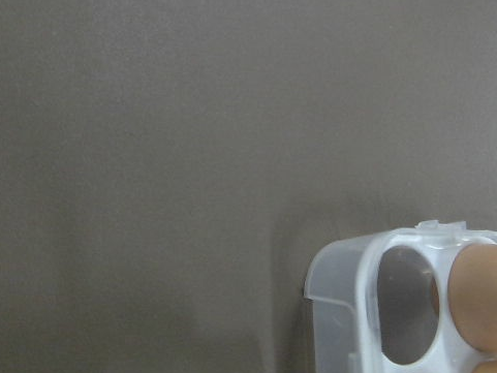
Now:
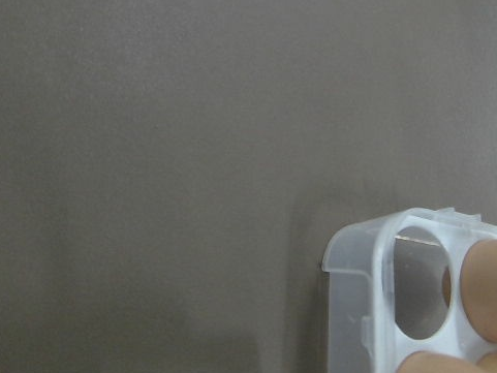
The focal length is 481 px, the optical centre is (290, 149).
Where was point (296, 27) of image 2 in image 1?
[283, 29]
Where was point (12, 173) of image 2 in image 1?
out of view
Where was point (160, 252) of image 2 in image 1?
[135, 263]
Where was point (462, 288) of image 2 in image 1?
[450, 300]
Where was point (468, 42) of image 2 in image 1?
[465, 45]
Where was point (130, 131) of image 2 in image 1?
[105, 138]
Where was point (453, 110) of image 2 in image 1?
[448, 113]
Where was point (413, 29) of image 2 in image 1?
[407, 31]
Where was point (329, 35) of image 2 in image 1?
[318, 38]
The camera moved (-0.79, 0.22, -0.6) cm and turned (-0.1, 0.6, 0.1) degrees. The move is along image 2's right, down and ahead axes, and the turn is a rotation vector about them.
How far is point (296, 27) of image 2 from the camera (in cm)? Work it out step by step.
In image 1: (283, 29)
Lens distortion: small
Without the rotation = (283, 29) rotated by (0.1, -0.6, -0.1) degrees = (278, 28)
Parallax in x = 278 - 296 = -18 px
Pixels from centre = 278 - 290 = -12 px
Depth = (focal length * move right - pixels from centre * move ahead) / parallax = (481 * (-0.79) - (-12) * (-0.6)) / (-18) = (-379.99 - 7.2) / (-18) = -387.19 / (-18) = 21.5 cm
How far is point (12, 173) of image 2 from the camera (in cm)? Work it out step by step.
In image 1: out of view, so can't triangulate
Depth ~ 13.7 cm
